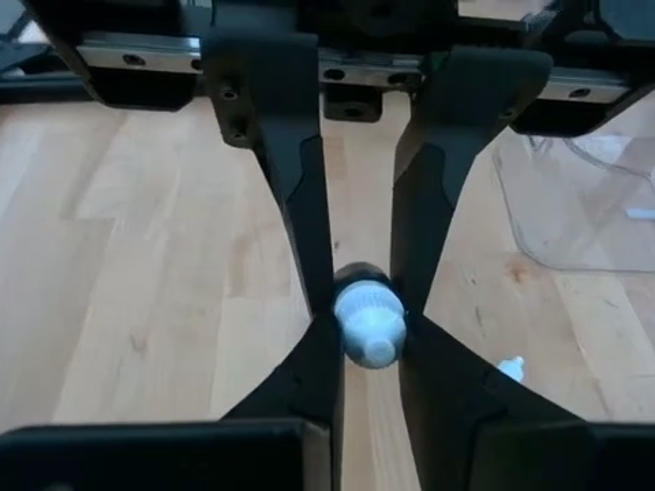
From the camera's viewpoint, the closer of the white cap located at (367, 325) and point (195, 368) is the white cap located at (367, 325).
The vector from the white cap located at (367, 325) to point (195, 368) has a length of 212 millimetres.
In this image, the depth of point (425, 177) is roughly 119 millimetres.
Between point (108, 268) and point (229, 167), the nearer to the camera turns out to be point (108, 268).
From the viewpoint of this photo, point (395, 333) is 96 millimetres away.
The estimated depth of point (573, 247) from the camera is 327 millimetres.
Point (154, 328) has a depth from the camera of 294 millimetres.
